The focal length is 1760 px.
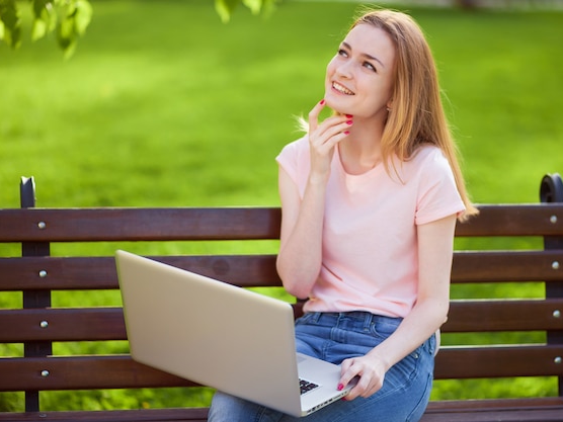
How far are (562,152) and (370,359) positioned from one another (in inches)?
403

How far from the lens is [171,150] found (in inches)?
555

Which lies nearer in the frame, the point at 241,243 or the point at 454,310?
the point at 454,310

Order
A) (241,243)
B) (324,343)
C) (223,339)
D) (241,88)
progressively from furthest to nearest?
(241,88), (241,243), (324,343), (223,339)

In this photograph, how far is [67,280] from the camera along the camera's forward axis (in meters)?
5.81

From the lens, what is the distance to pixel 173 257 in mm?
5902

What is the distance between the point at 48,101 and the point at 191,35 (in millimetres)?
5134

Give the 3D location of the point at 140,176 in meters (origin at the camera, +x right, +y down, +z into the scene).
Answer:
(-1.04, -0.25, 12.96)

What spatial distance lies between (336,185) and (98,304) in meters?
4.35

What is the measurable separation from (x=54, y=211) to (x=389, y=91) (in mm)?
1205

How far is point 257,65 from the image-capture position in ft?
61.4

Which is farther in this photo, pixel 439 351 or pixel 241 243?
pixel 241 243

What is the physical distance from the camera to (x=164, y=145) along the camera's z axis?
14269 millimetres

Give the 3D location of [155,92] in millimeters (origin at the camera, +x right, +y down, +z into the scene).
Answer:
(-1214, -1141, 16933)

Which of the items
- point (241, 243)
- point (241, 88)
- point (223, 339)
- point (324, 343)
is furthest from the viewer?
point (241, 88)

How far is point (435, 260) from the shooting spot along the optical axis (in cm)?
513

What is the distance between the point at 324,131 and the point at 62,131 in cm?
968

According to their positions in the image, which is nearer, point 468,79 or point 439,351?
point 439,351

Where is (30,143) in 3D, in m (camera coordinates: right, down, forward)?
(-1.99, -0.54, 14.00)

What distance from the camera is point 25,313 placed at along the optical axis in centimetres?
578

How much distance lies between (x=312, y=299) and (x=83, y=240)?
2.64 ft

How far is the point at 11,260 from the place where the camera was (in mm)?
5768

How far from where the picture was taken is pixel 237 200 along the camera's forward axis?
40.5 ft
